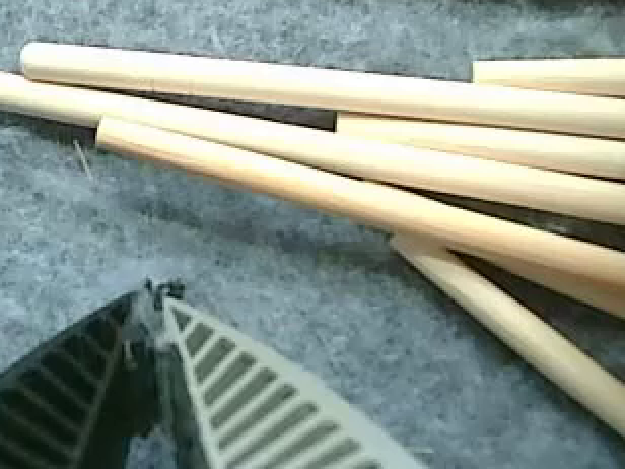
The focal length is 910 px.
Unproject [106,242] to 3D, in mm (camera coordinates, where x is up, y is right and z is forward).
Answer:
(-1, -31, 137)

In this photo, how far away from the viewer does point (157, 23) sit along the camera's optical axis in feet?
0.45

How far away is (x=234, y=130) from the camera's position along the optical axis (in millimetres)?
132

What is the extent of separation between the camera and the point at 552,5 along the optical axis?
139 mm

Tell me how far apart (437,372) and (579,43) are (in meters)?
0.05

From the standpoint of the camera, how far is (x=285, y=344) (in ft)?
0.45

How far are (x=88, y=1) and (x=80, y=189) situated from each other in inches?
1.17

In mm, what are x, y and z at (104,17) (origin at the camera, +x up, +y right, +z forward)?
(34, -32, 138)

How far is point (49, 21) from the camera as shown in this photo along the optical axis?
5.42 inches

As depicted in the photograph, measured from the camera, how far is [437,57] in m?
0.14

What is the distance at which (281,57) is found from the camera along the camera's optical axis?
0.14 m

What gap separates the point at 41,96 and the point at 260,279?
0.04 meters

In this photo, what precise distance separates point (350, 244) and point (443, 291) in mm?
15

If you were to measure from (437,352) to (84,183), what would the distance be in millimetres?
58

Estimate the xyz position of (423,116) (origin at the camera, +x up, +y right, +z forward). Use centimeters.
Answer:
(1.7, 1.6, 13.5)

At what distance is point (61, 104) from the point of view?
0.434 ft

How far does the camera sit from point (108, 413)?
10.7 centimetres
